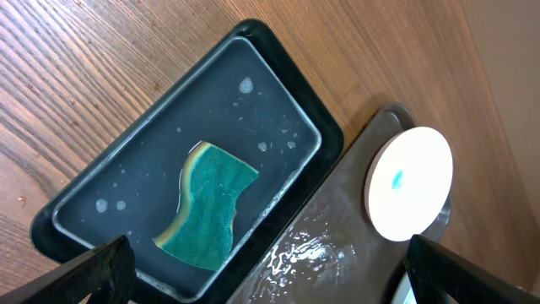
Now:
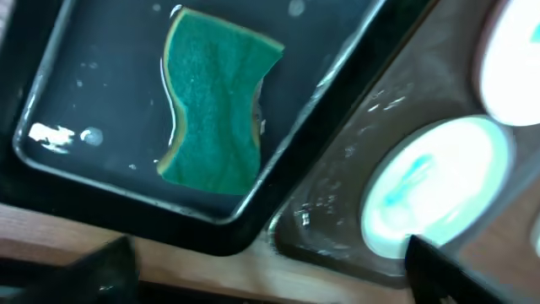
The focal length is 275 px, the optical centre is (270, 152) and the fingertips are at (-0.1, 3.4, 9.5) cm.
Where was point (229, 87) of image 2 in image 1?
[223, 190]
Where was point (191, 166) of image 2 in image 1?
[186, 243]
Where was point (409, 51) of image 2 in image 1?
[327, 184]
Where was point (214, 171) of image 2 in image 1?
[201, 249]
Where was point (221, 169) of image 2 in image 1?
[206, 247]
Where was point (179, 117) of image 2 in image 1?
[184, 206]
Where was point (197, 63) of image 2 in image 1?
[210, 174]
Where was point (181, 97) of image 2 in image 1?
[193, 192]
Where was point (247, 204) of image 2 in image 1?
[212, 283]
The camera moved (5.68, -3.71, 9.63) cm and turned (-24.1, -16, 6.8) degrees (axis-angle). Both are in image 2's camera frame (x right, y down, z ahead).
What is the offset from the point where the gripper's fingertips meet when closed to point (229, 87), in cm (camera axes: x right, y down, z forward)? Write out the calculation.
Same point in image 1: (223, 190)
Lens distortion: small
Corrected for the turn = (223, 190) rotated by (24.1, 16, -6.8) degrees = (299, 72)
Parallax in x = 299 - 229 = 70 px
Pixels from centre = 299 - 270 = 29 px
Depth = (focal length · move right - pixels from centre · move ahead) / parallax = (275 · 5.68 - 29 · 9.63) / 70 = (1562 - 279.27) / 70 = 1282.73 / 70 = 18.3 cm
Right of the camera = (x - centre x) · depth / focal length = (229 - 270) · 18.3 / 275 = -2.7 cm
Down from the camera = (y - centre y) · depth / focal length = (87 - 152) · 18.3 / 275 = -4.3 cm
Offset = (right, down, depth) - fingertips = (-2.7, -4.3, 18.3) - (-0.1, 3.4, 9.5) = (-2.6, -7.7, 8.8) cm
Between the fingers? no
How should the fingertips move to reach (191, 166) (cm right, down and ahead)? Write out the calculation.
Same point in image 1: (186, 243)
Lens distortion: small
Corrected for the turn = (186, 243) rotated by (24.1, 16, -6.8) degrees = (272, 127)
Parallax in x = 272 - 191 = 81 px
Pixels from centre = 272 - 270 = 2 px
Depth = (focal length · move right - pixels from centre · move ahead) / parallax = (275 · 5.68 - 2 · 9.63) / 81 = (1562 - 19.26) / 81 = 1542.74 / 81 = 19.0 cm
Right of the camera = (x - centre x) · depth / focal length = (191 - 270) · 19.0 / 275 = -5.5 cm
Down from the camera = (y - centre y) · depth / focal length = (166 - 152) · 19.0 / 275 = 1.0 cm
Offset = (right, down, depth) - fingertips = (-5.5, 1.0, 19.0) - (-0.1, 3.4, 9.5) = (-5.4, -2.4, 9.5) cm
Between the fingers? no
